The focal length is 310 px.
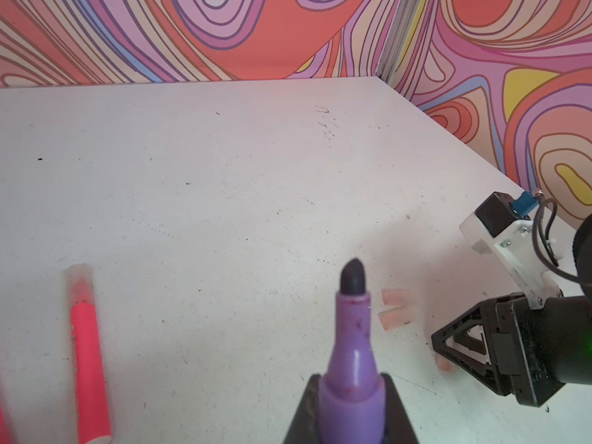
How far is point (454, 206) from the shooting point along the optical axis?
0.46m

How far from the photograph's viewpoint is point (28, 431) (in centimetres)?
21.5

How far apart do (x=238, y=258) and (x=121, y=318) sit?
0.10 meters

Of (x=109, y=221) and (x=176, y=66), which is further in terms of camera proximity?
(x=176, y=66)

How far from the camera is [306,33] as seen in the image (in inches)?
25.20

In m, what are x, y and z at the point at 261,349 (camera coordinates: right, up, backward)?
(-0.027, -0.100, -0.267)

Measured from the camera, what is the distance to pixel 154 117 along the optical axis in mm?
461

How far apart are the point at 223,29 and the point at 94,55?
196 mm

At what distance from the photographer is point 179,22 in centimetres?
52.1

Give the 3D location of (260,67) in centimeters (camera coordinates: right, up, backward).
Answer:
(-6.5, 29.2, -63.6)

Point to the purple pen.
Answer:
(352, 364)

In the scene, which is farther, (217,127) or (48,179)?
(217,127)

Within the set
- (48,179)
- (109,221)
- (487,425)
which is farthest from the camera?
(48,179)

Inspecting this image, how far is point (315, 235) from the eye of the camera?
36.6 cm

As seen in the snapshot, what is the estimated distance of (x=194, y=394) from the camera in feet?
0.78

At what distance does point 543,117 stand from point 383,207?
0.42 meters

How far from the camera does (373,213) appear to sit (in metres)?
0.41

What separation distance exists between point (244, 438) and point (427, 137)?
579 mm
